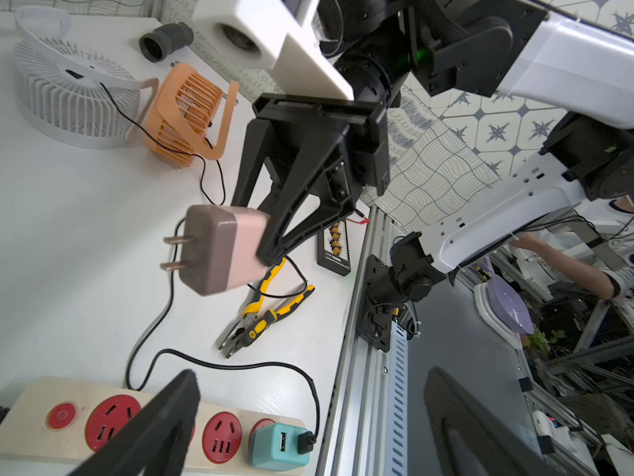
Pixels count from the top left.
To set a block down between the orange desk fan at (189, 98) and the white round grille fan at (65, 103) in the image, which side of the orange desk fan at (189, 98) should it go on, right or left? left
Which direction, right or left, should a viewer glance to move from the white round grille fan at (65, 103) over to the orange desk fan at (189, 98) in this picture? right
